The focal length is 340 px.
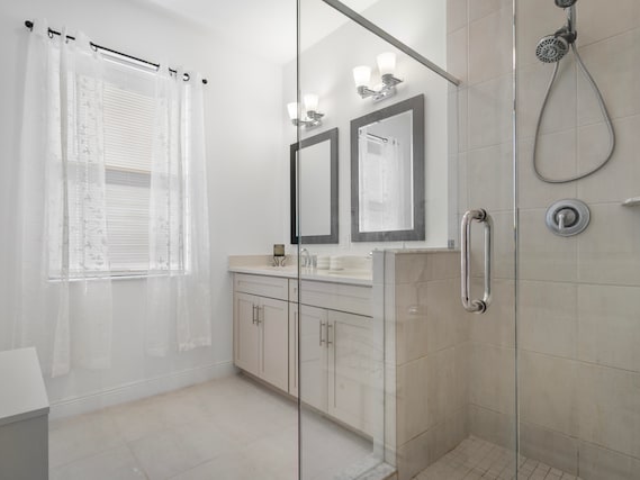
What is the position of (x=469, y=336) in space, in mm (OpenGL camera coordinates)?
(638, -412, -1454)

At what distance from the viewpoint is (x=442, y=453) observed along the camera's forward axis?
4.61 feet

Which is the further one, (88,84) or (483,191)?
(88,84)

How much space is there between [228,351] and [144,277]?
94 centimetres

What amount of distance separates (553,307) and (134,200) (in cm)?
259

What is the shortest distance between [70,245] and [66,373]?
80 centimetres

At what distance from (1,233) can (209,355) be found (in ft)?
5.21

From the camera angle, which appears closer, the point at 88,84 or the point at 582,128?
the point at 582,128

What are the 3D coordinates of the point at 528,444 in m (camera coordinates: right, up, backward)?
(0.88, -0.86, -1.44)

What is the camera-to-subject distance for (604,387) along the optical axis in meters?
1.33

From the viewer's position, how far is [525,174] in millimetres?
1483

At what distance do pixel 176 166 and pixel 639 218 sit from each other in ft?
8.57

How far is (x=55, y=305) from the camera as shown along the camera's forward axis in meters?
2.08

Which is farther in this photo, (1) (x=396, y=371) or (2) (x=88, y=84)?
(2) (x=88, y=84)

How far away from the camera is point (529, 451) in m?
1.43

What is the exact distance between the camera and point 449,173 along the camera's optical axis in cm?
147

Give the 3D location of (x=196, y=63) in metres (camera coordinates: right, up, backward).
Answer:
(-0.99, 1.41, -2.73)

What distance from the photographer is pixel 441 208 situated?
1450mm

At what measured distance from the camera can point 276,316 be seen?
2382mm

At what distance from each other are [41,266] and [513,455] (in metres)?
2.61

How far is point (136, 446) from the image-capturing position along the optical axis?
1.83 meters
